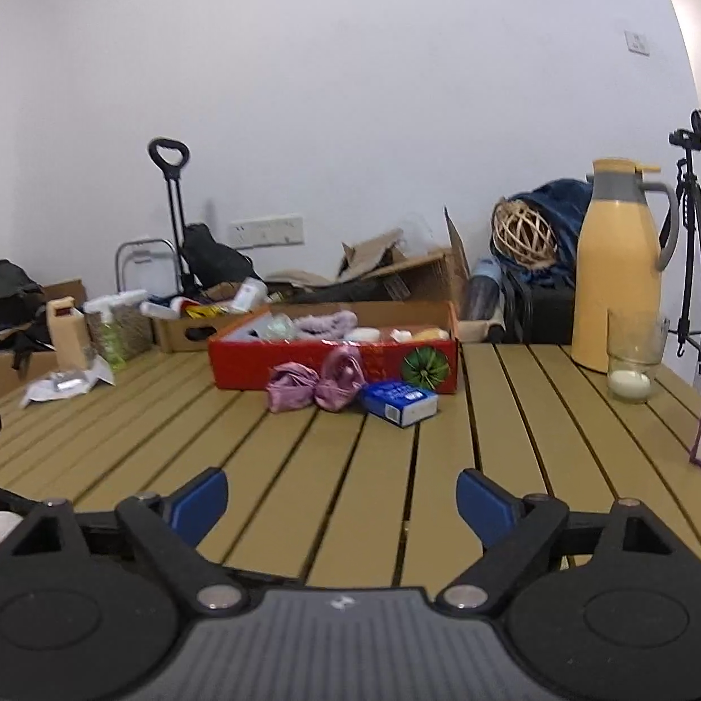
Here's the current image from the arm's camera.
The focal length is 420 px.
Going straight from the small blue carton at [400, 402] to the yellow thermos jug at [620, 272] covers 35 cm.
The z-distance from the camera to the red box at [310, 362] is 51 cm.
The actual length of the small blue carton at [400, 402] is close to 8 cm.
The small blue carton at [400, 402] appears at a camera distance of 43 cm.
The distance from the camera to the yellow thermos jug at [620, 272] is 46 cm.
